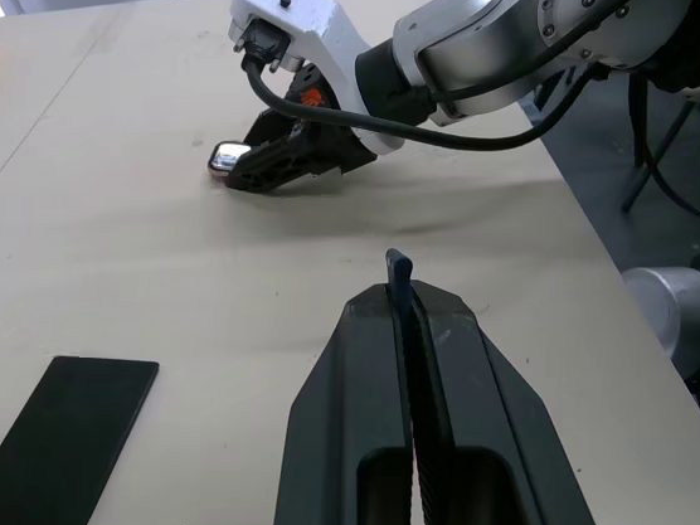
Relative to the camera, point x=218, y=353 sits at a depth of 9.8in.
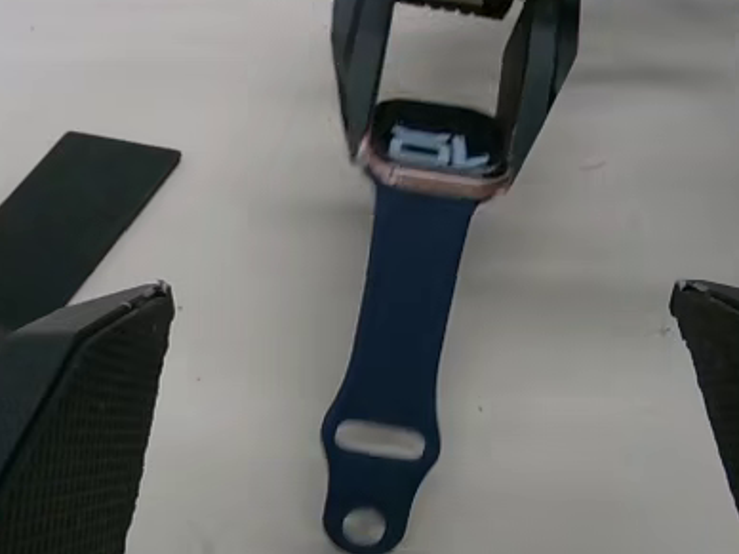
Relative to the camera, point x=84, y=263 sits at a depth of 10.5in.
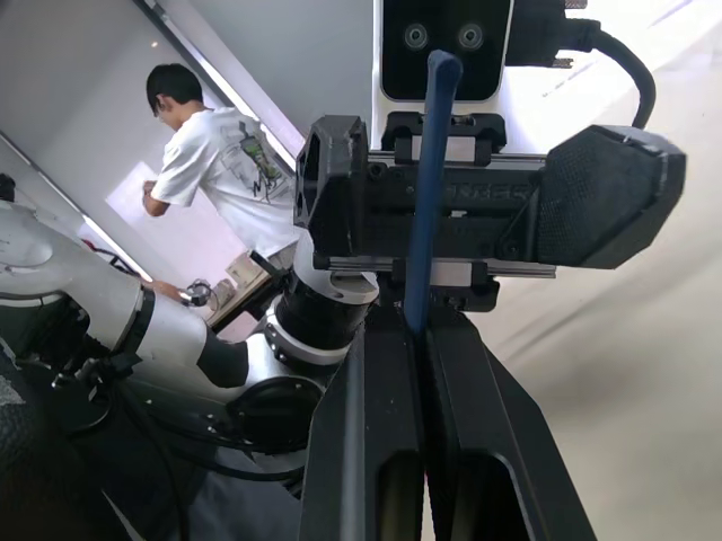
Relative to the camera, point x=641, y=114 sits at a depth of 7.0in.
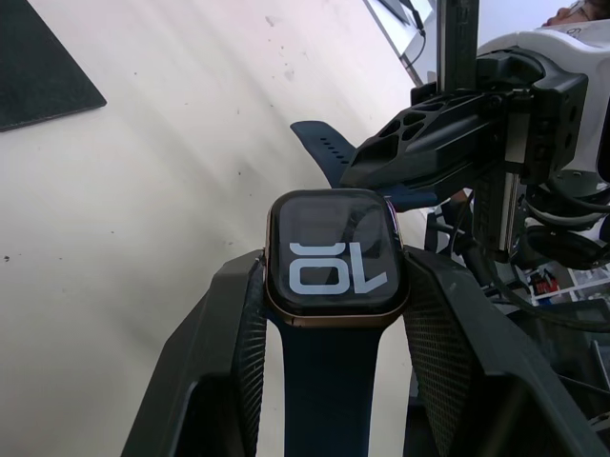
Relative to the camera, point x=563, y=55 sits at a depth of 5.6in.
